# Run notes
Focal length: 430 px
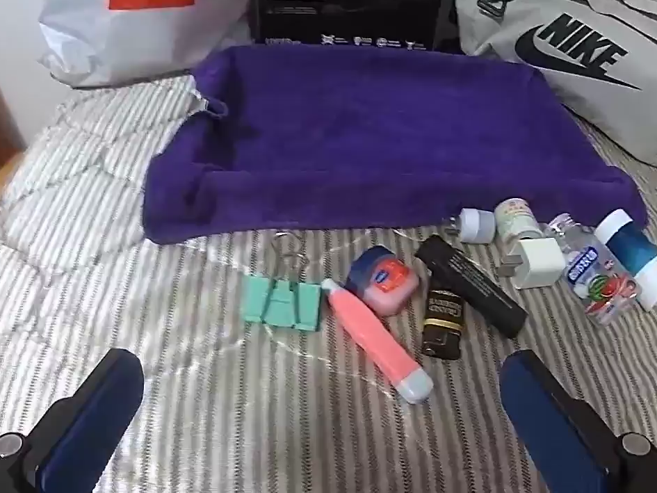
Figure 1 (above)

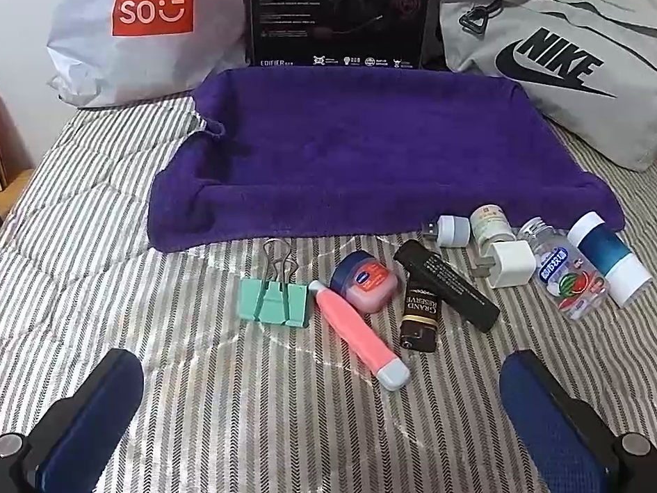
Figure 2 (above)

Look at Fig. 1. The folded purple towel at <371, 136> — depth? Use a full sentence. Measured from the camera, the folded purple towel at <371, 136> is 35.3 cm away.
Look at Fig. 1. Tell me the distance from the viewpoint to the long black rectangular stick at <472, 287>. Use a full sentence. The long black rectangular stick at <472, 287> is at a depth of 23.6 cm.
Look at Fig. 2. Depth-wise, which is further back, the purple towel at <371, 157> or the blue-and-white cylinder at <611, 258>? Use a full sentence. As for the purple towel at <371, 157> and the blue-and-white cylinder at <611, 258>, the farther away is the purple towel.
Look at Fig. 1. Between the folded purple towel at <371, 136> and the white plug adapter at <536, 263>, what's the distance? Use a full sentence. The segment joining the folded purple towel at <371, 136> and the white plug adapter at <536, 263> has a length of 17.5 cm.
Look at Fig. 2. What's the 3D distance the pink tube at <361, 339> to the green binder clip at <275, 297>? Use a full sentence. The real-world distance between the pink tube at <361, 339> and the green binder clip at <275, 297> is approximately 5.9 cm.
